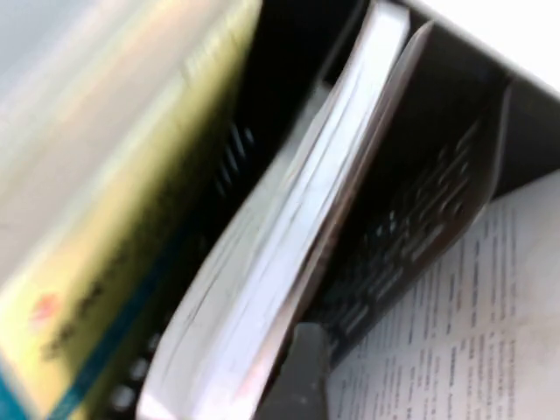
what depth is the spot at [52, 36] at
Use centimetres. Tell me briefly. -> 36.2 cm, roughly.
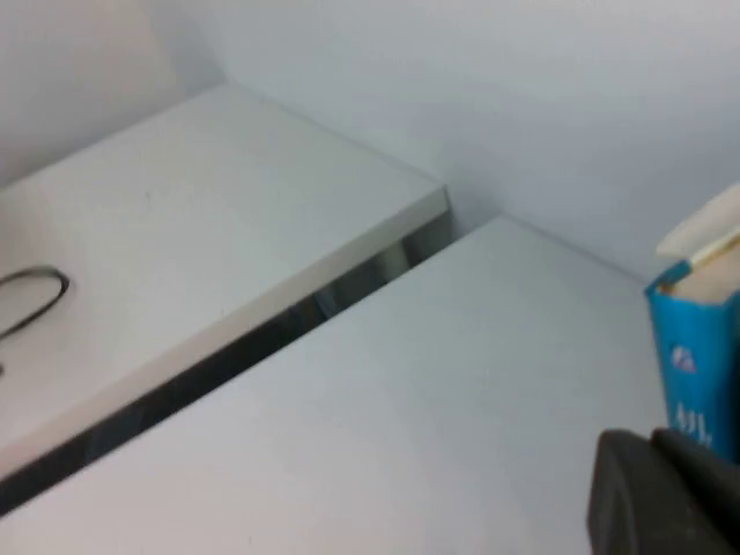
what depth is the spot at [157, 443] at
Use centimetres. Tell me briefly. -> 56.0 cm, roughly.
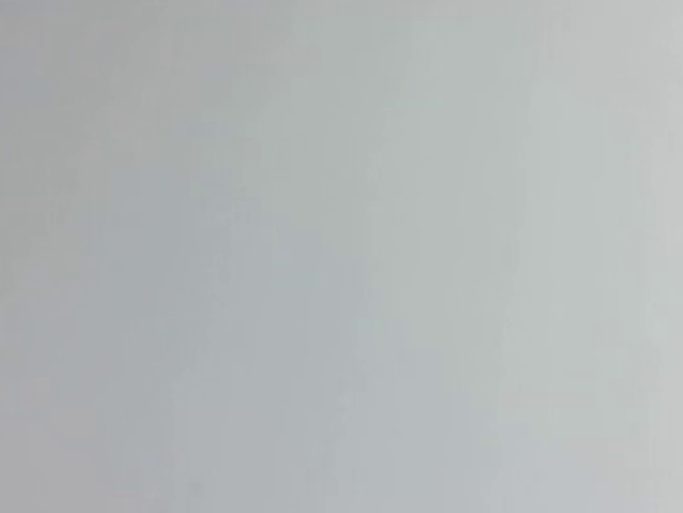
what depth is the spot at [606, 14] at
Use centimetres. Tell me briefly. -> 59.8 cm, roughly.
